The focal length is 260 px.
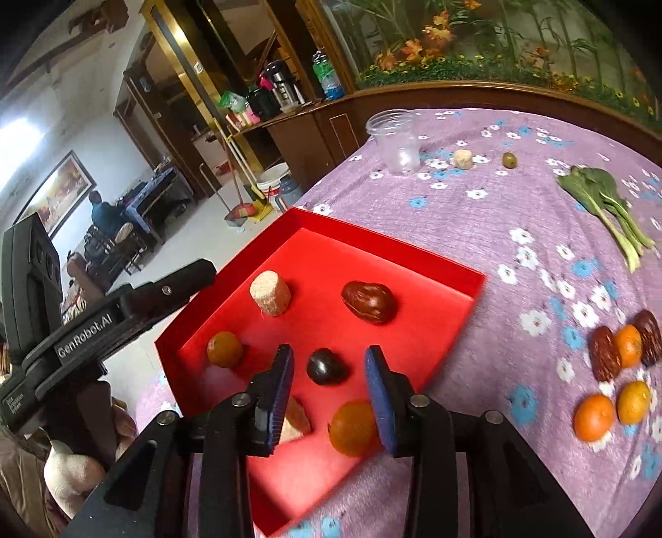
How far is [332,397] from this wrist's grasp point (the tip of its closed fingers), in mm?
66

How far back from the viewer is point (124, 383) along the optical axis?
4.809ft

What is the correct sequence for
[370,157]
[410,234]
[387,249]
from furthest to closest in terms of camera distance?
[370,157], [410,234], [387,249]

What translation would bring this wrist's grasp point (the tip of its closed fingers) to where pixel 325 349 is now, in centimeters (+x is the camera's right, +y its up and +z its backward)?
(-0.2, -1.1, -5.6)

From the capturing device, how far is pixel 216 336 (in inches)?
8.55

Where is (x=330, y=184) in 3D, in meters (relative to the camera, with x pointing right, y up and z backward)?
(0.006, 0.158, -0.377)

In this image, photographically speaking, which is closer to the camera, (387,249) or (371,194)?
(387,249)

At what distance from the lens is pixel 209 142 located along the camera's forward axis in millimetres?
3569

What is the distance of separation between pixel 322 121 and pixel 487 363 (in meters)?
1.448

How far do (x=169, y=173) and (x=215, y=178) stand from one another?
0.721 meters

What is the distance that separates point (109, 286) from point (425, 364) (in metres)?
4.495

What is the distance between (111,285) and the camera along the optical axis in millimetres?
2967

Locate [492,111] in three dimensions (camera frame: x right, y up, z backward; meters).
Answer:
(0.374, 0.395, -0.379)

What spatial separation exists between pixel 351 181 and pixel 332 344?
26.4cm

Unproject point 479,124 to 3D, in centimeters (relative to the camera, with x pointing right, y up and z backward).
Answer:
(30.3, 32.2, -36.3)

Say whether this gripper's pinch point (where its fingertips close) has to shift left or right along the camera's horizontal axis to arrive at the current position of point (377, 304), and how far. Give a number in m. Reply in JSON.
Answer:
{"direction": "right", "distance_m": 0.036}

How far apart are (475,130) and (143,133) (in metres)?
4.991

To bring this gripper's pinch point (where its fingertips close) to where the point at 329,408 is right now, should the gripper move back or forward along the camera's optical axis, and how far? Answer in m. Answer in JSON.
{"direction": "forward", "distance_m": 0.042}

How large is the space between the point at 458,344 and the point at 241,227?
2232mm

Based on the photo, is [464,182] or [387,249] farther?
[464,182]

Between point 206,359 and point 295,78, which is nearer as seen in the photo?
point 206,359

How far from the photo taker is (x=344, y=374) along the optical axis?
18.4cm

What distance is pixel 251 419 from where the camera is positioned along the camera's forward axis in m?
0.072

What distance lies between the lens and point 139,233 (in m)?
2.698

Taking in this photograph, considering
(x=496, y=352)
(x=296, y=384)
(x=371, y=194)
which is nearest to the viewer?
(x=496, y=352)

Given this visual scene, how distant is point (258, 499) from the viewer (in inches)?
5.41

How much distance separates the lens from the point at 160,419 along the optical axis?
6.2 cm
